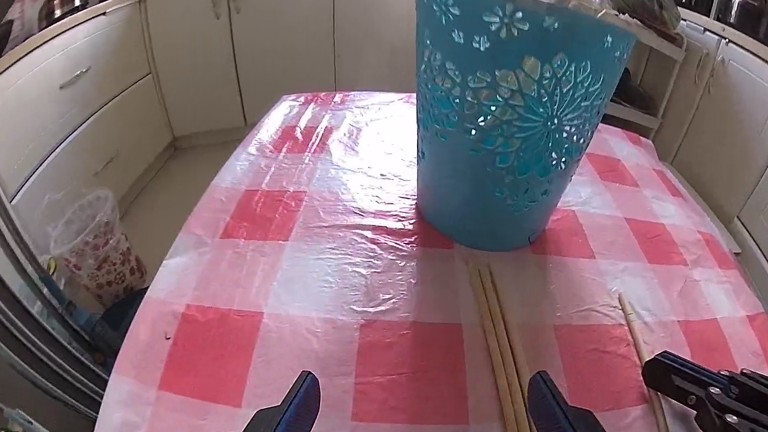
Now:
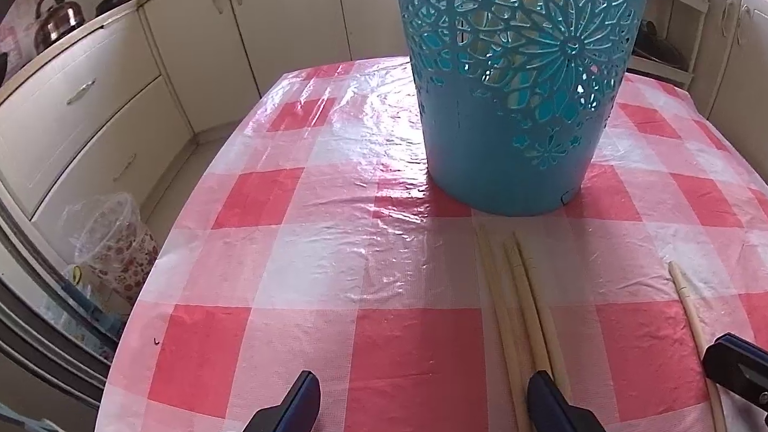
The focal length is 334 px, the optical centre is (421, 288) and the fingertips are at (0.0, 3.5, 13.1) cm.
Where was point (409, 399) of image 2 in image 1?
[405, 392]
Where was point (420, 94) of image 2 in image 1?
[422, 142]
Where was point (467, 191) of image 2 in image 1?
[452, 227]
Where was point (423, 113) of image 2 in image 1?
[422, 158]
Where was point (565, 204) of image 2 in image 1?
[531, 242]
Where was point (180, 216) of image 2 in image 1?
[188, 221]
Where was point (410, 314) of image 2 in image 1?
[404, 325]
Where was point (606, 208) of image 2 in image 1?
[565, 247]
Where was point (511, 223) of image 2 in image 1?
[486, 256]
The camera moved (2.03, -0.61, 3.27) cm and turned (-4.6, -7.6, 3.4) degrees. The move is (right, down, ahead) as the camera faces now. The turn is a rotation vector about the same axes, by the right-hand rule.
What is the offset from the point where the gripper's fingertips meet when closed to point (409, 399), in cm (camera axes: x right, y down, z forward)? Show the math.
Match in image 1: (405, 392)
Lens distortion: small
With the camera's turn undone = (405, 392) rotated by (4.6, 7.6, -3.4) degrees = (455, 363)
Parallax in x = 455 - 409 = 46 px
Pixels from centre = 455 - 421 = 34 px
Depth = (focal length × move right - pixels from centre × move ahead) / parallax = (334 × 2.03 - 34 × 3.27) / 46 = (678.02 - 111.18) / 46 = 566.84 / 46 = 12.3 cm
Right of the camera ≈ -0.5 cm
Down from the camera ≈ 4.3 cm
From the fingertips = (right, down, depth) - fingertips = (-0.5, 4.3, 12.3) - (0.0, 3.5, 13.1) = (-0.5, 0.8, -0.8) cm
If I closed now, would that point be between the fingertips? yes
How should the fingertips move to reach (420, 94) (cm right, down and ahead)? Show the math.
Match in image 1: (422, 142)
Lens distortion: large, but it mostly cancels out here
With the camera's turn undone = (422, 142) rotated by (4.6, 7.6, -3.4) degrees = (458, 106)
Parallax in x = 458 - 420 = 38 px
Pixels from centre = 458 - 421 = 37 px
Depth = (focal length × move right - pixels from centre × move ahead) / parallax = (334 × 2.03 - 37 × 3.27) / 38 = (678.02 - 120.99) / 38 = 557.03 / 38 = 14.7 cm
Right of the camera ≈ -0.1 cm
Down from the camera ≈ -9.7 cm
From the fingertips = (right, down, depth) - fingertips = (-0.1, -9.7, 14.7) - (0.0, 3.5, 13.1) = (-0.1, -13.2, 1.6) cm
If I closed now, would that point be between the fingertips? no
